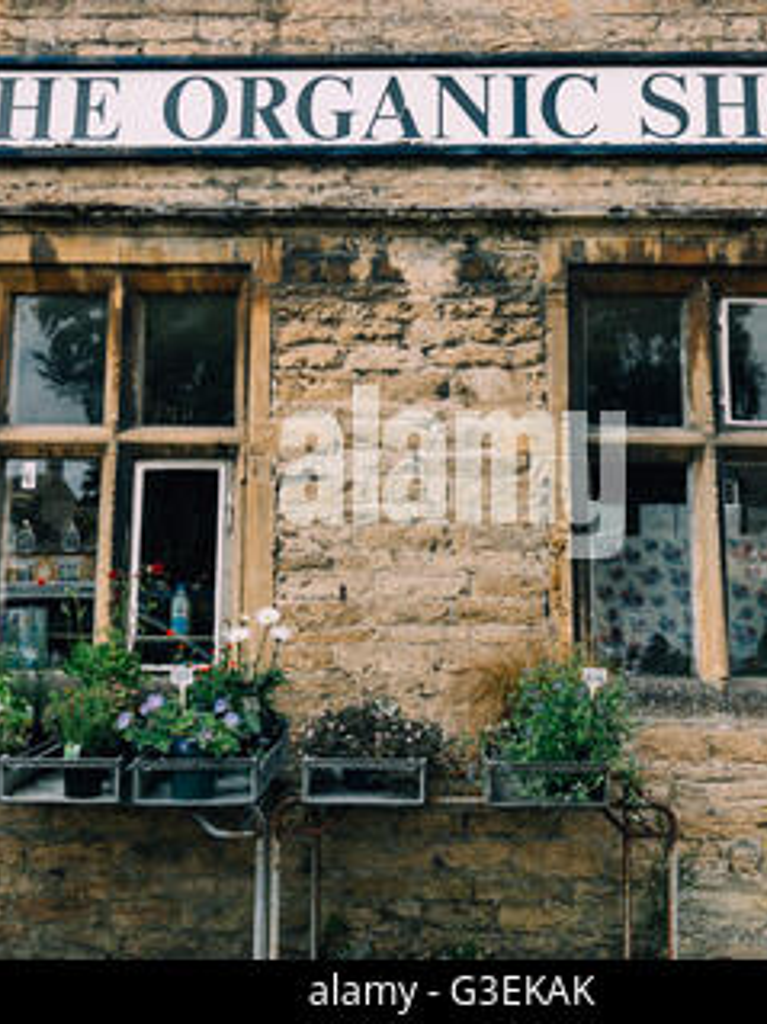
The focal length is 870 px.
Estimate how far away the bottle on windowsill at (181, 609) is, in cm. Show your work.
Edges: (180, 580), (179, 639)
True size: about 28.1 cm
Size in the image = sqrt((180 - 179)^2 + (639 - 580)^2) = 59 px
Depth = focal length * true size / size in the image = 870 * 28.1 / 59 = 414.4 cm
